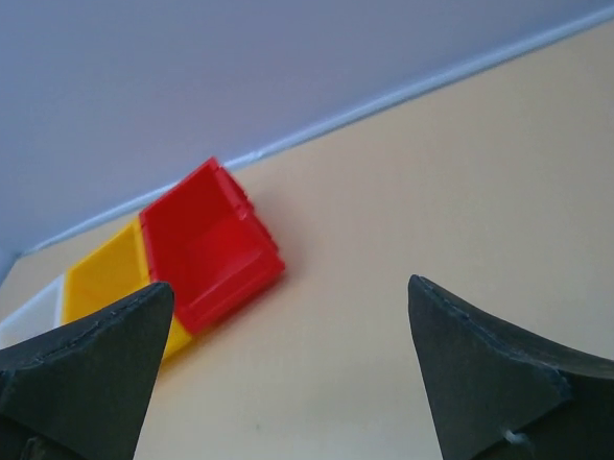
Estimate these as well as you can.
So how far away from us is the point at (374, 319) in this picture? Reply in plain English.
35.6cm, roughly.
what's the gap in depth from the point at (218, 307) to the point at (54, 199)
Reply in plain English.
32.9cm more distance.
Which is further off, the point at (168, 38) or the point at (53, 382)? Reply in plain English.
the point at (168, 38)
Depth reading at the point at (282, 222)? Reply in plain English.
49.6cm from the camera.
